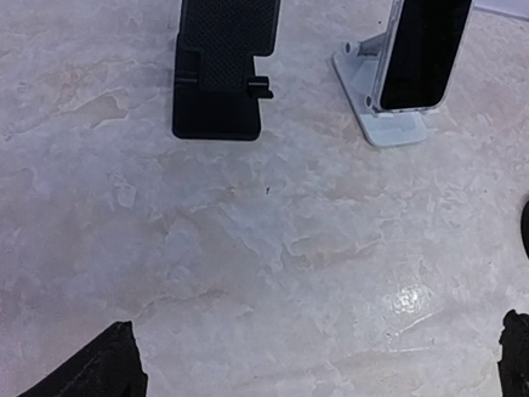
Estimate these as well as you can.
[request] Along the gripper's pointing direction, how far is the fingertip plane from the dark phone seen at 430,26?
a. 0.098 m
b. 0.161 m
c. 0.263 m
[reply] c.
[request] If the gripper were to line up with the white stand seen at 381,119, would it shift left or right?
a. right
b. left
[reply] a.
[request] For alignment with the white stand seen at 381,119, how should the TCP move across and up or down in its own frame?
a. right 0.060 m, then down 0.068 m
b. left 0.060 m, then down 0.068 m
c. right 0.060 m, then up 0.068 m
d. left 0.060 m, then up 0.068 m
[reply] a.
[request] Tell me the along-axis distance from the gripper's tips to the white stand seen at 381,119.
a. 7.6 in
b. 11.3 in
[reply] b.
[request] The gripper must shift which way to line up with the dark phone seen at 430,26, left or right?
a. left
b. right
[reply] b.
